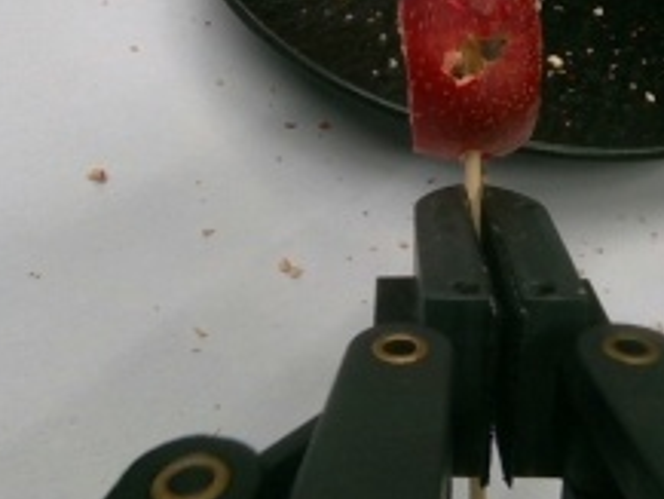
Query: What distance separates the spot at [169, 166] from the camera? Use centimetres.
Result: 17.3 cm
Query: Give me the direct distance from the spot at [169, 166] to the spot at [448, 338]. Use centimetres.
Result: 11.4 cm
Query: Find the depth of the spot at [316, 368]. Use centimetres.
Result: 14.5 cm
